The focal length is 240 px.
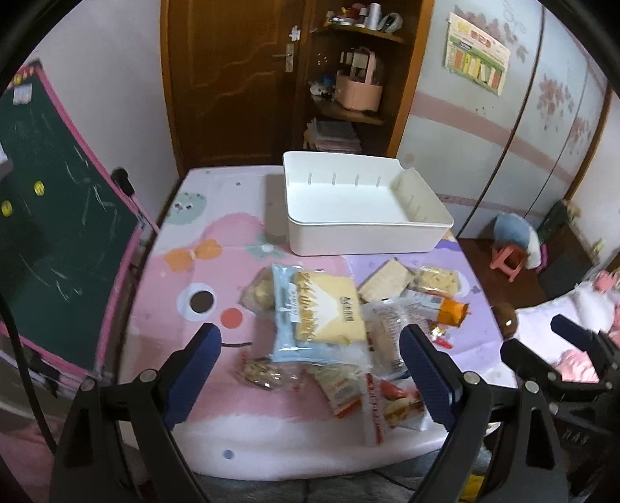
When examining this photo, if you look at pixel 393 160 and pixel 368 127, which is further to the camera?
pixel 368 127

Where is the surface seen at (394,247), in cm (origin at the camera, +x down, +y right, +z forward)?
(-0.9, 15.8, 43.4)

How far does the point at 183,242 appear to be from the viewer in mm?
423

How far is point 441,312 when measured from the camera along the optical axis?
1.039ft

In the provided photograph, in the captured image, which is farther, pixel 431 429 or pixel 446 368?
pixel 431 429

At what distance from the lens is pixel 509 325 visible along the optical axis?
0.472 meters

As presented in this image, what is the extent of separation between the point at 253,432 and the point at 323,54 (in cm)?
166.6

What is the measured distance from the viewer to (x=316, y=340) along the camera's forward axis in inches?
10.66

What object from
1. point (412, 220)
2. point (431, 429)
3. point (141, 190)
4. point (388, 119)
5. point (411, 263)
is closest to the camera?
point (431, 429)

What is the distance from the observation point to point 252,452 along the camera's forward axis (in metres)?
0.212

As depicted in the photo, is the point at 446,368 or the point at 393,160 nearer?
the point at 446,368

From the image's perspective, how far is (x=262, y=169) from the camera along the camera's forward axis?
61.5cm

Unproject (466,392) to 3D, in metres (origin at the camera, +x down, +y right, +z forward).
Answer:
(0.049, 0.055, 0.060)

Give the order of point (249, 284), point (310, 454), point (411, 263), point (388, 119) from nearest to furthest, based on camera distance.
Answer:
1. point (310, 454)
2. point (249, 284)
3. point (411, 263)
4. point (388, 119)

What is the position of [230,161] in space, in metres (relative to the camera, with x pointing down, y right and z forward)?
(-0.661, -0.576, 1.602)

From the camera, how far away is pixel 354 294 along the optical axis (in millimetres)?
344

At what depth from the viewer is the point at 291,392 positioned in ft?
0.897

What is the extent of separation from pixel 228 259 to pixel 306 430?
0.301 metres

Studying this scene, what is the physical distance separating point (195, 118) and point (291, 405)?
167.7 cm

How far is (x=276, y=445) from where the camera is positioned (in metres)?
0.223

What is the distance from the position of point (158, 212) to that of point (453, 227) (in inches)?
77.52

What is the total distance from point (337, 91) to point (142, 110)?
1056 mm

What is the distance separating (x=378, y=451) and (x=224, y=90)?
1.728 m
